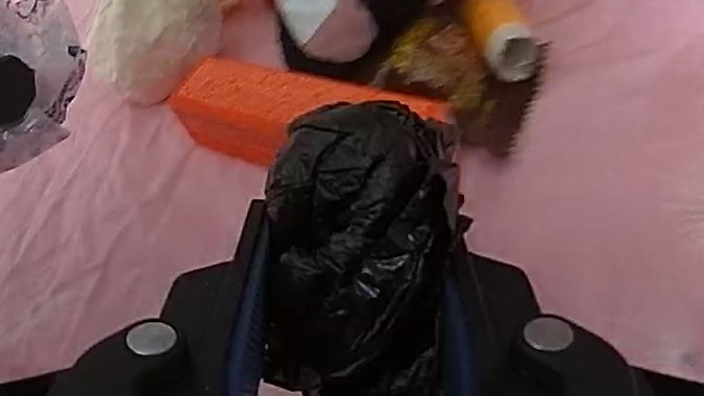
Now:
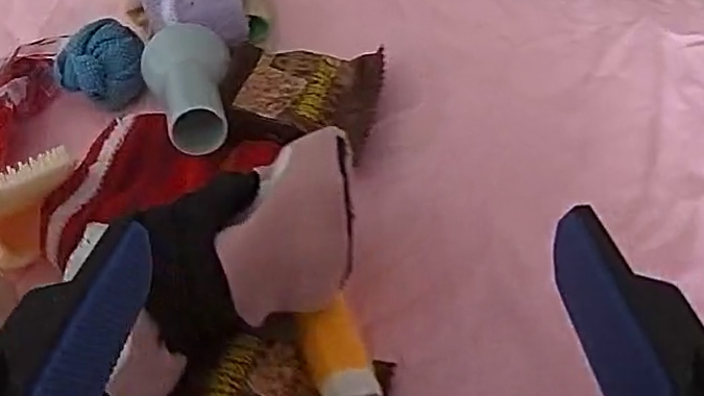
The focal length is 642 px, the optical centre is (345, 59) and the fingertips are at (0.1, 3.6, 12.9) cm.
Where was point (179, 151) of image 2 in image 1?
out of view
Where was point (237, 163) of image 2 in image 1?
out of view
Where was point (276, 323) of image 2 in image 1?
[450, 6]
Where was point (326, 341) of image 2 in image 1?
[491, 8]
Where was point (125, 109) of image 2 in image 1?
out of view
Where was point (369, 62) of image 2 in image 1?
out of view
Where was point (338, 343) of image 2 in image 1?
[500, 8]
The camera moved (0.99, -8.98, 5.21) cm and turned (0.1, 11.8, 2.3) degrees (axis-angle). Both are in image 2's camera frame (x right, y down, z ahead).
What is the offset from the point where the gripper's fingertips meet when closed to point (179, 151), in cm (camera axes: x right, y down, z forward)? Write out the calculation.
Match in image 1: out of view, so can't triangulate
Estimated depth ≈ 20.3 cm
Right of the camera ≈ -5.4 cm
Down from the camera ≈ 3.0 cm
From the fingertips = (right, down, depth) − fingertips = (-5.4, 3.0, 20.3) − (0.1, 3.6, 12.9) = (-5.5, -0.6, 7.4) cm
Is that point where the fingertips would close? no
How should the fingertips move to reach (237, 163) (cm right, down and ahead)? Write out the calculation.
Match in image 1: out of view, so can't triangulate
Estimated depth ≈ 20.7 cm
Right of the camera = (x − centre x) × depth / focal length = (237 − 345) × 20.7 / 642 = -3.5 cm
Down from the camera = (y − centre y) × depth / focal length = (163 − 59) × 20.7 / 642 = 3.4 cm
From the fingertips = (right, down, depth) − fingertips = (-3.5, 3.4, 20.7) − (0.1, 3.6, 12.9) = (-3.6, -0.2, 7.8) cm
Is that point where the fingertips would close? no
